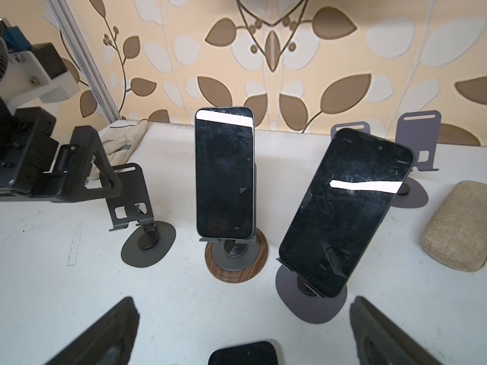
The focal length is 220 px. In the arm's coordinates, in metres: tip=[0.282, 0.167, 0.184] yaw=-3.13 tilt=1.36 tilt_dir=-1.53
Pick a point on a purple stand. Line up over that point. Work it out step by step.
Purple stand: pixel (305, 307)
Going straight down, the gripper lands: below the image
Offset right in the image ≈ 0.054 m
Offset up in the image ≈ 0.076 m
Image right, in the arm's axes = (cos(yaw), sin(yaw)) = (cos(-3.13), sin(-3.13)) = (-1.000, -0.012)
Image up, in the arm's axes = (-sin(yaw), cos(yaw)) = (0.012, -1.000)
Move = offset right × image right + offset up × image up = 0.054 × (-1.000, -0.012) + 0.076 × (0.012, -1.000) = (-0.053, -0.077) m
Target = tip + move = (0.282, 0.167) + (-0.053, -0.077) = (0.229, 0.090) m
Length of the move = √((-0.053)² + (-0.077)²) = 0.093 m
Already lined up (within 0.02 m)? 0.093 ≥ 0.02, so no
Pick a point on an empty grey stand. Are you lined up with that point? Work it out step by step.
Empty grey stand: pixel (135, 199)
Going straight down, the gripper lands: below the image
Offset right in the image ≈ -0.166 m
Offset up in the image ≈ 0.185 m
Image right, in the arm's axes = (cos(yaw), sin(yaw)) = (cos(-3.13), sin(-3.13)) = (-1.000, -0.012)
Image up, in the arm's axes = (-sin(yaw), cos(yaw)) = (0.012, -1.000)
Move = offset right × image right + offset up × image up = -0.166 × (-1.000, -0.012) + 0.185 × (0.012, -1.000) = (0.168, -0.183) m
Target = tip + move = (0.282, 0.167) + (0.168, -0.183) = (0.450, -0.016) m
Length of the move = √(0.168² + (-0.183)²) = 0.248 m
Lined up (within 0.02 m)? 0.248 ≥ 0.02, so no
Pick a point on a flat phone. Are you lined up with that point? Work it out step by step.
Flat phone: pixel (243, 363)
Going straight down, the gripper lands: below the image
Offset right in the image ≈ -0.021 m
Offset up in the image ≈ 0.026 m
Image right, in the arm's axes = (cos(yaw), sin(yaw)) = (cos(-3.13), sin(-3.13)) = (-1.000, -0.012)
Image up, in the arm's axes = (-sin(yaw), cos(yaw)) = (0.012, -1.000)
Move = offset right × image right + offset up × image up = -0.021 × (-1.000, -0.012) + 0.026 × (0.012, -1.000) = (0.021, -0.026) m
Target = tip + move = (0.282, 0.167) + (0.021, -0.026) = (0.303, 0.141) m
Length of the move = √(0.021² + (-0.026)²) = 0.033 m
Lined up (within 0.02 m)? 0.033 ≥ 0.02, so no
